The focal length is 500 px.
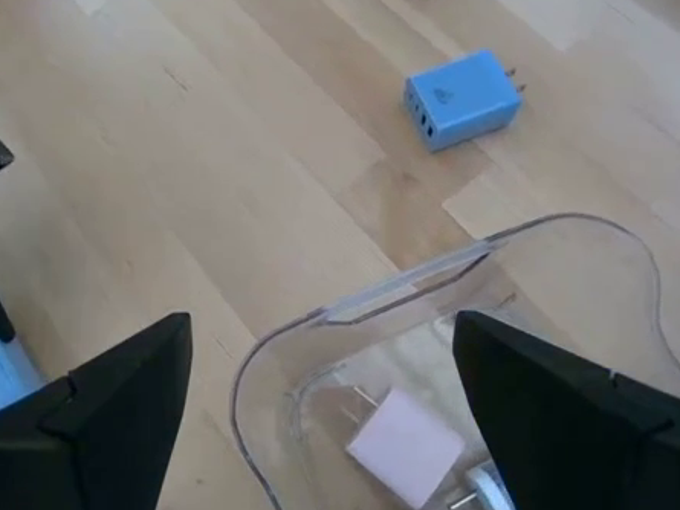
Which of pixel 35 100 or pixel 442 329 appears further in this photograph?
pixel 35 100

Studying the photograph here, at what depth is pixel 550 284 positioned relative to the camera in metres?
0.304

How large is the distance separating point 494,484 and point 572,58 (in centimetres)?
27.6

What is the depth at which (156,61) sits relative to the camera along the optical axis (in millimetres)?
348

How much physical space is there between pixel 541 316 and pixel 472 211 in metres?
0.073

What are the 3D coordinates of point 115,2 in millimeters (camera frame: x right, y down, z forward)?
(-174, -197, 364)

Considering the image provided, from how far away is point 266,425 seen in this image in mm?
276

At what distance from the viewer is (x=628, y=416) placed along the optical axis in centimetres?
6.7

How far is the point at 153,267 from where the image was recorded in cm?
30.1

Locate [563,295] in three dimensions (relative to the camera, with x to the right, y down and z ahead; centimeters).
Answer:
(12.7, 2.3, 30.3)

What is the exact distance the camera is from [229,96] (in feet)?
1.115

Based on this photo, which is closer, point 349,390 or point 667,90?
point 349,390

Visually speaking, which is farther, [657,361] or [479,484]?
[657,361]

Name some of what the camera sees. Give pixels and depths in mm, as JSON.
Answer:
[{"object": "pink block", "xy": [416, 434], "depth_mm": 252}]

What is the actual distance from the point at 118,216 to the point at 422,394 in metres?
0.218

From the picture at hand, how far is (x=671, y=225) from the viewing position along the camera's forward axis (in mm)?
317

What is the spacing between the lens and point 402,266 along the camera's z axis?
0.305 meters

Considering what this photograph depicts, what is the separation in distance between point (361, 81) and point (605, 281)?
0.647 feet
